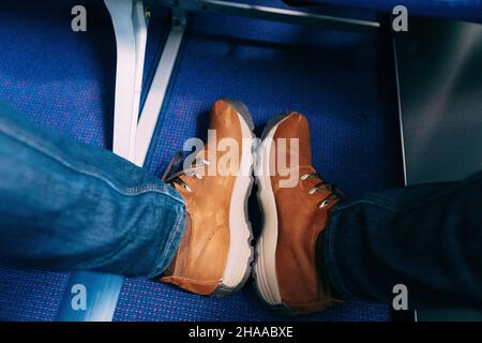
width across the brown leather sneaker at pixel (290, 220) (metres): 0.09
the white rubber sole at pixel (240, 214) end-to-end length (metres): 0.28
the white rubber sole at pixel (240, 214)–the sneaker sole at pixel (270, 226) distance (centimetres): 6
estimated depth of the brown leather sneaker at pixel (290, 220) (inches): 30
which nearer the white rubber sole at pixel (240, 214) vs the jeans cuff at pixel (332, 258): jeans cuff
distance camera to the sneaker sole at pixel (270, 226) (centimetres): 79
